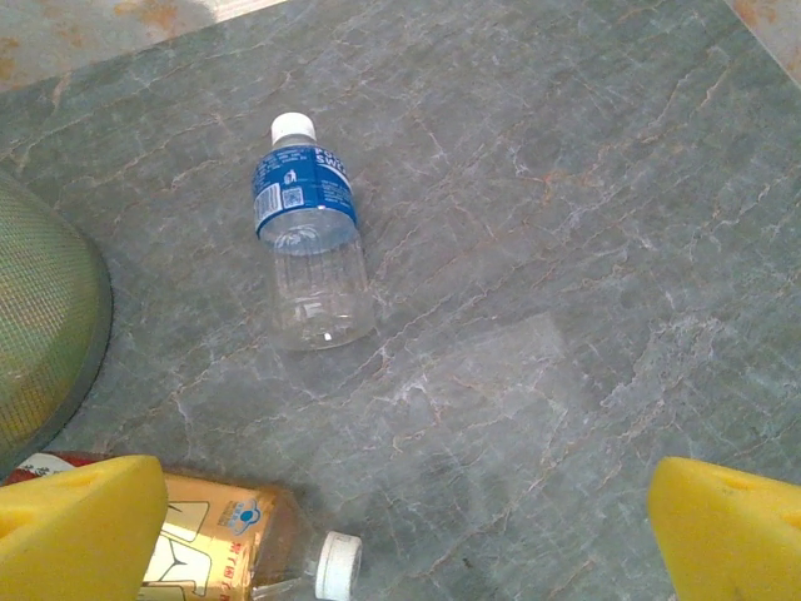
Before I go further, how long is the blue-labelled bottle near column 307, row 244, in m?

0.164

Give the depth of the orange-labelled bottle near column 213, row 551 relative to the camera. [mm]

226

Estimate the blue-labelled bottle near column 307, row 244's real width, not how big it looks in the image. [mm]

61

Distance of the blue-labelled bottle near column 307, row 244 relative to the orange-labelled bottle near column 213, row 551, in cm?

16.2

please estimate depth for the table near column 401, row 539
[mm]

281

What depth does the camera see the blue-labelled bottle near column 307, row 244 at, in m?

0.282

